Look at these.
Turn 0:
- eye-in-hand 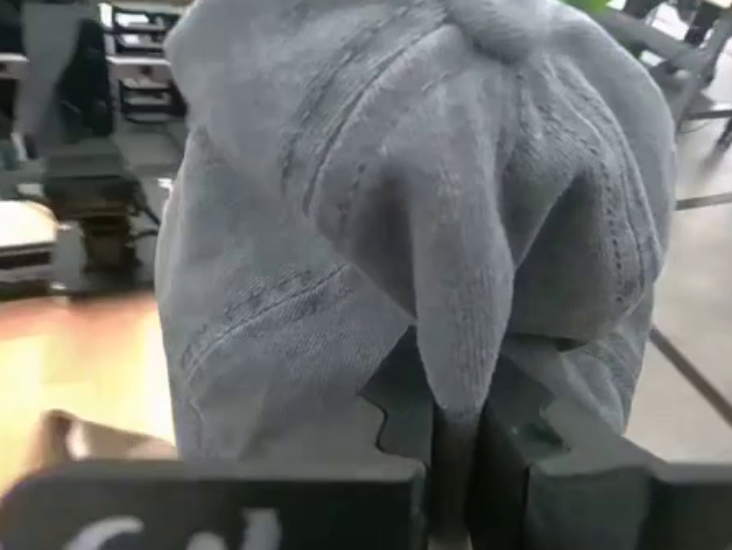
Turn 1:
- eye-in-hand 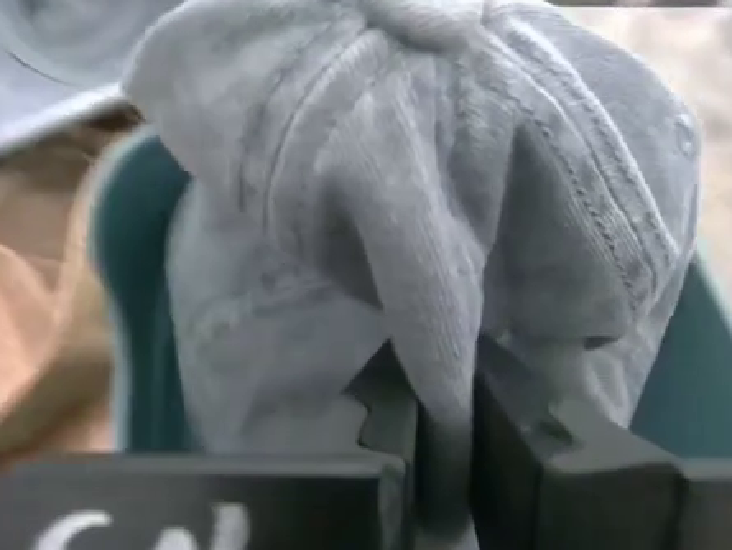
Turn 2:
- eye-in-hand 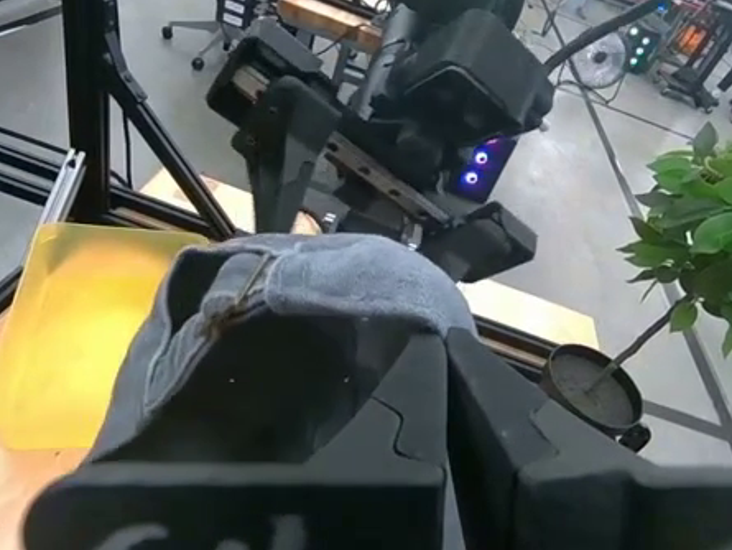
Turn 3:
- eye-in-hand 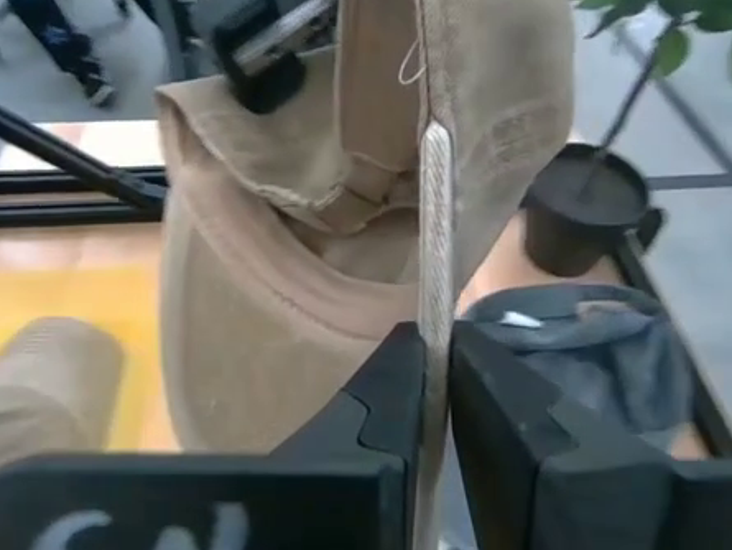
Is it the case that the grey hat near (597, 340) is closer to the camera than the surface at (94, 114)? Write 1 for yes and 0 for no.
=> 1
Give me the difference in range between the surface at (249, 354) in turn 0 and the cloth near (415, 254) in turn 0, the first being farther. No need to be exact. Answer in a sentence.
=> Taking the cloth near (415, 254) in turn 0 as the reference, the surface at (249, 354) in turn 0 is farther away by 1 inch.
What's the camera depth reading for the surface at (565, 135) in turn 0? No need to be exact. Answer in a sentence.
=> The surface at (565, 135) in turn 0 is at a depth of 3 inches.
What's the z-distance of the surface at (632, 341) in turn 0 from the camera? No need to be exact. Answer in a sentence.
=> The surface at (632, 341) in turn 0 has a depth from the camera of 4 inches.
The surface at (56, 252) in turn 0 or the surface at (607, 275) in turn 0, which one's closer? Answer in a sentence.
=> The surface at (607, 275) in turn 0 and the surface at (56, 252) in turn 0 differ in depth, and the closer of them is the surface at (607, 275) in turn 0.
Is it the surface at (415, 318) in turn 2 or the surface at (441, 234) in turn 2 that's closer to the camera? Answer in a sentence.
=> Weighing the surface at (415, 318) in turn 2 against the surface at (441, 234) in turn 2 for camera distance, the nearer is the surface at (415, 318) in turn 2.
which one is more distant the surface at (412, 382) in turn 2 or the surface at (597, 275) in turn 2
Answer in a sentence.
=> Between the surface at (412, 382) in turn 2 and the surface at (597, 275) in turn 2, the object deeper in the scene is the surface at (597, 275) in turn 2.
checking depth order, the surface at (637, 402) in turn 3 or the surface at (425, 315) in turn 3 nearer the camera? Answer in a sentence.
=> In the depth comparison of the surface at (637, 402) in turn 3 and the surface at (425, 315) in turn 3, the closer one is the surface at (425, 315) in turn 3.
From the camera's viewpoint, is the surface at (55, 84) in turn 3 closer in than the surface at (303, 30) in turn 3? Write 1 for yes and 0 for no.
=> 0
